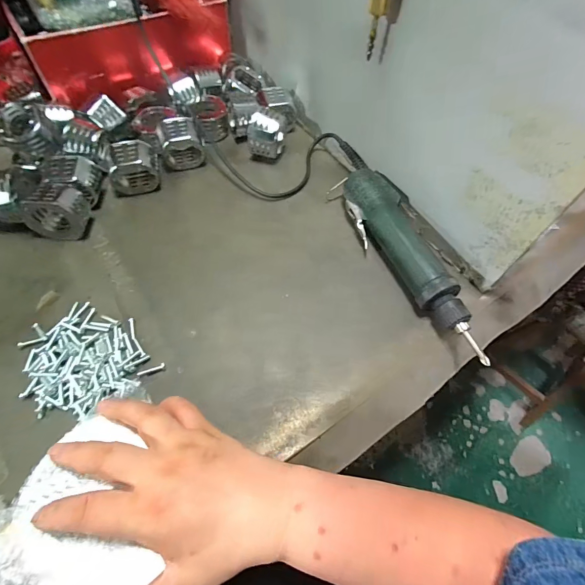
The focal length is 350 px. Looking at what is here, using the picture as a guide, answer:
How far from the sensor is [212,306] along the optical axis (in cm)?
35.7

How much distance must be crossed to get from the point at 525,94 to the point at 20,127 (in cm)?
52.7

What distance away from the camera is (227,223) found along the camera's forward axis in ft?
1.371

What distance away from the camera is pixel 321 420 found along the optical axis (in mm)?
298

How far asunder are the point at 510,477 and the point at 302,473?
108.5 cm

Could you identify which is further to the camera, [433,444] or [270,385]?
[433,444]

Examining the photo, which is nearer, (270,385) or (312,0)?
(270,385)

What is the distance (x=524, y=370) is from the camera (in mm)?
1173

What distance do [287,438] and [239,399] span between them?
0.170 feet

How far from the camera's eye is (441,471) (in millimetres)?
1001

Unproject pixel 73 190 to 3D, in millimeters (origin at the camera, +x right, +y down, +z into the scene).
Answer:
(-236, -110, 375)

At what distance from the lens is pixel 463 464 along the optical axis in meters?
1.018

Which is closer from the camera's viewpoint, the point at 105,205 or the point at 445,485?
the point at 105,205

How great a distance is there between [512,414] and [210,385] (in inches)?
45.40

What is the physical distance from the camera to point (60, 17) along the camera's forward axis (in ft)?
1.525

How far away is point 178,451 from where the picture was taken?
232mm

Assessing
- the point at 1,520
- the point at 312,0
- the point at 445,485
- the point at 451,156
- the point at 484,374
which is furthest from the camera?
the point at 484,374

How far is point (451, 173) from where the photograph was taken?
0.336 metres

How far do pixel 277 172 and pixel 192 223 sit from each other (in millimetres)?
137

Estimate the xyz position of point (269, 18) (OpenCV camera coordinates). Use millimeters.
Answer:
(-31, -374, 473)

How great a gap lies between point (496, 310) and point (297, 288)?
21.6cm

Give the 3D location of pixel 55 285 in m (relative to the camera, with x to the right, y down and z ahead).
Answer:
(-0.239, -0.007, 0.352)

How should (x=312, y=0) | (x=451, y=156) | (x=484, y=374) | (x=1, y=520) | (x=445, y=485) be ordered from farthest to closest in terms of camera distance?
1. (x=484, y=374)
2. (x=445, y=485)
3. (x=312, y=0)
4. (x=451, y=156)
5. (x=1, y=520)
